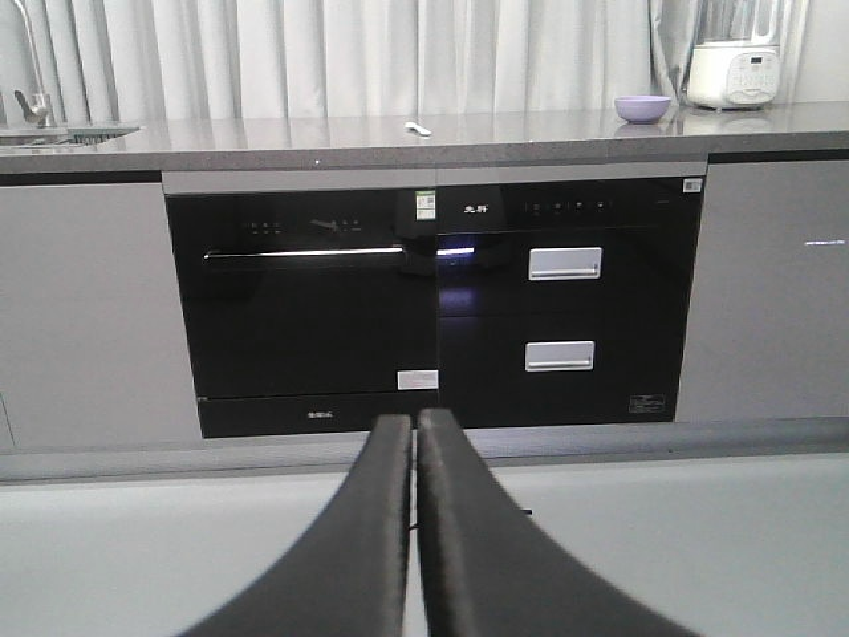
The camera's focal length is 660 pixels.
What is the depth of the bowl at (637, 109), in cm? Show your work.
Actual size ≈ 11.3 cm
Opposite edges: (616, 109), (666, 109)
Size in the image = 666 - 616 = 50 px
Depth = focal length · actual size / size in the image = 660 · 11.3 / 50 = 149.2 cm
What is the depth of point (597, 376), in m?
1.613
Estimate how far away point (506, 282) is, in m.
1.515
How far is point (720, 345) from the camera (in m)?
1.586
